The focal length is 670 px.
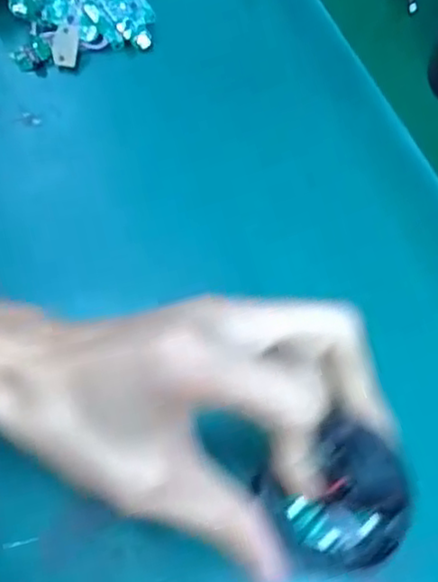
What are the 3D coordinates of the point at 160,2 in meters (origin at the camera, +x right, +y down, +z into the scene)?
(-0.037, -0.192, 0.440)

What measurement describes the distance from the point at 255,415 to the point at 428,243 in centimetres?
26.0

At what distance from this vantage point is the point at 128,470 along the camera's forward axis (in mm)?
232

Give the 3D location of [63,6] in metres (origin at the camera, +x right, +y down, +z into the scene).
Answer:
(-0.098, -0.184, 0.433)

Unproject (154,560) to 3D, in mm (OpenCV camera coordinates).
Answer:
(-30, 133, 348)

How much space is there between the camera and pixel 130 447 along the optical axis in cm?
23.0

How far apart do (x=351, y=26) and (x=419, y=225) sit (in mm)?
177

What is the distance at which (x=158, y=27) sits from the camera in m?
0.439

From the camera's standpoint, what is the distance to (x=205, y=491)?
0.234 metres

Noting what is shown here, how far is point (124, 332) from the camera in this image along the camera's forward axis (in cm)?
24.1

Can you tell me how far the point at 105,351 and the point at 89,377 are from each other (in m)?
0.010

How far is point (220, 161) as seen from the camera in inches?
17.62

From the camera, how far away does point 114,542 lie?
0.351 metres

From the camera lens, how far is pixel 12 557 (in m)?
0.350

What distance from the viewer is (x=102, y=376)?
0.236 meters

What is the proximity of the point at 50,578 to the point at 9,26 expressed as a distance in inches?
12.95
